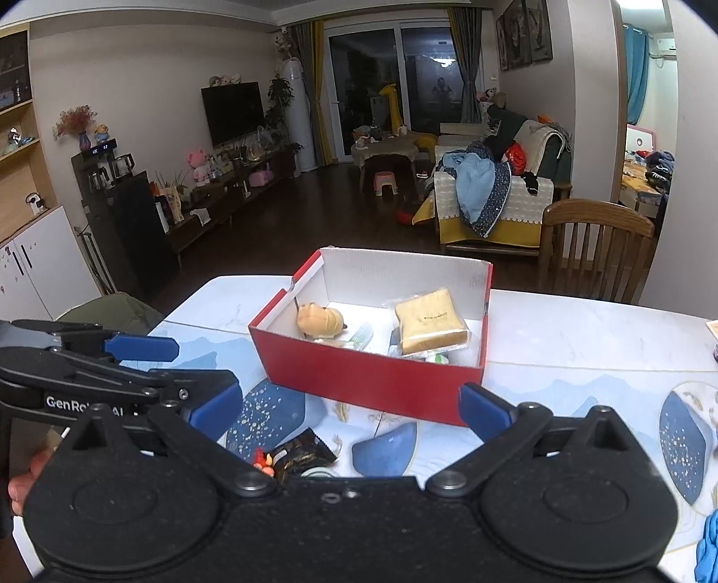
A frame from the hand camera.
* **the spot at x=204, y=261 depth (from camera):** 253 centimeters
* **the spot at x=109, y=235 depth (from camera):** 185 centimeters
* **the spot at x=519, y=337 depth (from camera):** 47 centimeters
* **the spot at x=70, y=232 depth (from camera):** 143 centimeters
* **the spot at x=331, y=189 depth (from camera):** 359 centimeters
* **the spot at x=208, y=197 depth (from camera):** 283 centimeters
